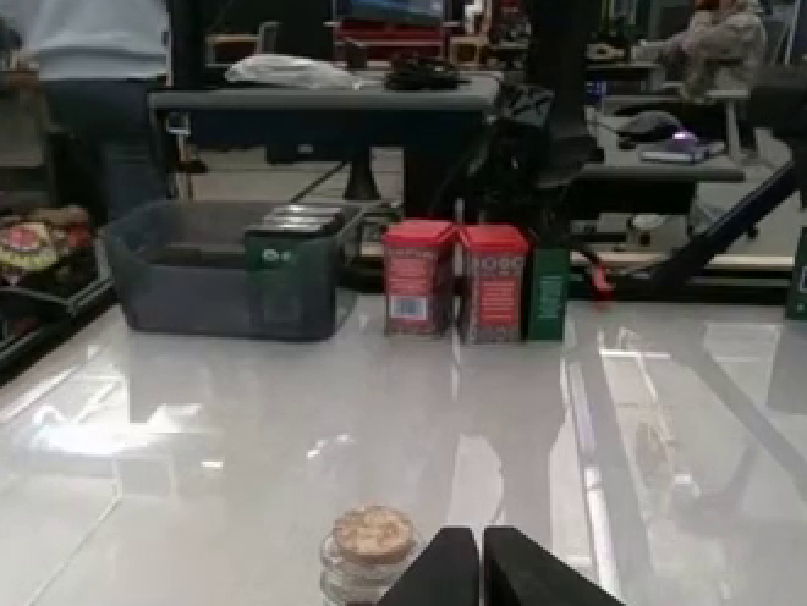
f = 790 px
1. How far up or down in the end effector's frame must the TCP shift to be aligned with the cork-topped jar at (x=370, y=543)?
down by 8.2 centimeters
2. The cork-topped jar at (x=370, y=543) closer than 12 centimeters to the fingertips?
no
